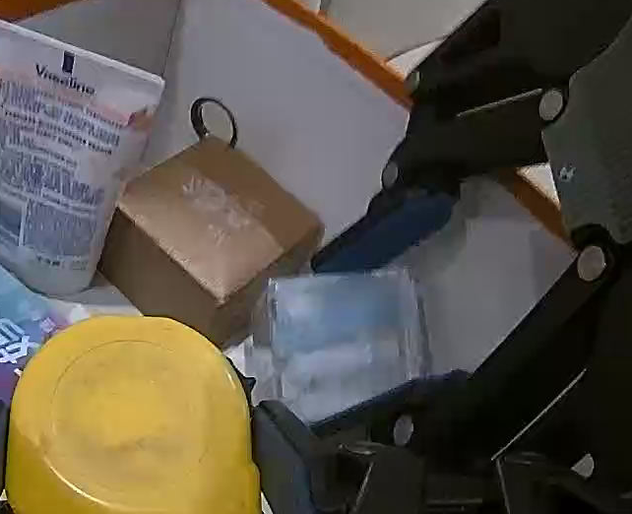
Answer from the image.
### point 231,485 vs the Vaseline tube @ 53,157, which is further away
The Vaseline tube @ 53,157.

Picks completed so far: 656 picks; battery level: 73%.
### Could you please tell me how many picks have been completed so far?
So far, 656 picks have been completed.

### Could you work out the distance between the brown carton @ 206,235 and the yellow tape measure @ 137,422? No need to be exact.
0.12 m.

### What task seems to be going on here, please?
Picking an item from a bin.

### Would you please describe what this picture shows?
A dark robotic gripper reaches around a clear plastic object in a light-coloured bin with orange edges, alongside a brown box, a white tube and a round yellow item.

### Does the camera see the brown carton @ 206,235 from a shorter distance than point 306,491? Return a boolean.
False

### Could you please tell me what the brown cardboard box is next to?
The brown cardboard box is next to a white Vaseline tube.

